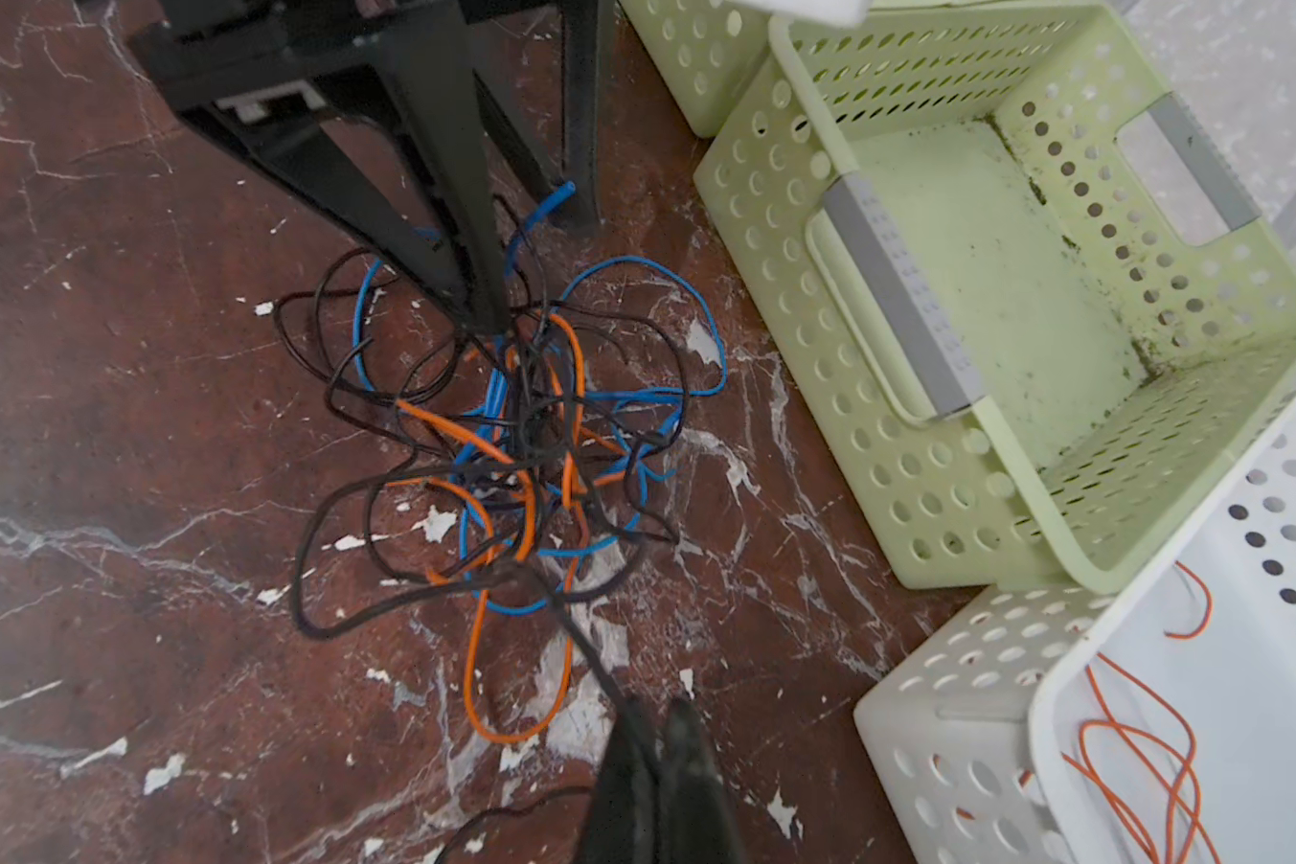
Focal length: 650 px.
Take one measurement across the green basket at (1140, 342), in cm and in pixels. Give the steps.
Physical size ≈ 21.2 cm
Edges: (887, 11), (1162, 541)
Size in the image = √((1162 − 887)² + (541 − 11)²) = 597 px
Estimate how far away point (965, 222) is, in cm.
37.6
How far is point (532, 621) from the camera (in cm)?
20.2
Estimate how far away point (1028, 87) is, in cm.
41.5
